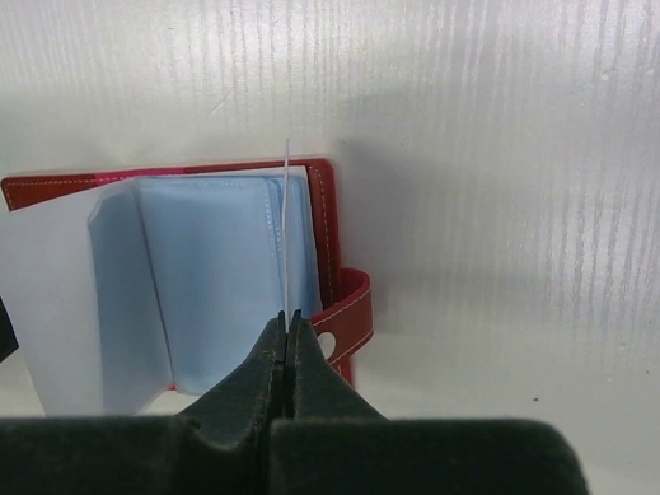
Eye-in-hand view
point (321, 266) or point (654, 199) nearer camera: point (654, 199)
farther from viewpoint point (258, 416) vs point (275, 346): point (275, 346)
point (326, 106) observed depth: 17.3 centimeters
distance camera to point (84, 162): 20.9 centimeters
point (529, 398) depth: 18.4 centimeters
